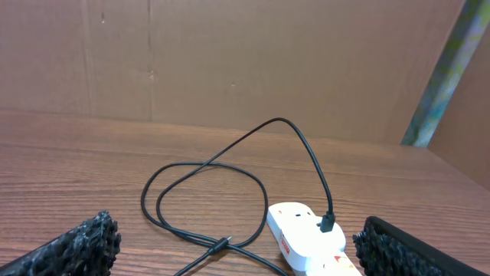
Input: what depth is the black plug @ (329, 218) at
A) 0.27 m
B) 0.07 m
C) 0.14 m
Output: A) 0.27 m
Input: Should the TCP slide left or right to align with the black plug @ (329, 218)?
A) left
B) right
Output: B) right
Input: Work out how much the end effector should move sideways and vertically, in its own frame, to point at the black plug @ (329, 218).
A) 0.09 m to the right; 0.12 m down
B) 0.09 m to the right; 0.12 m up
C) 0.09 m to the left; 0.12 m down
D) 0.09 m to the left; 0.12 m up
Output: A) 0.09 m to the right; 0.12 m down
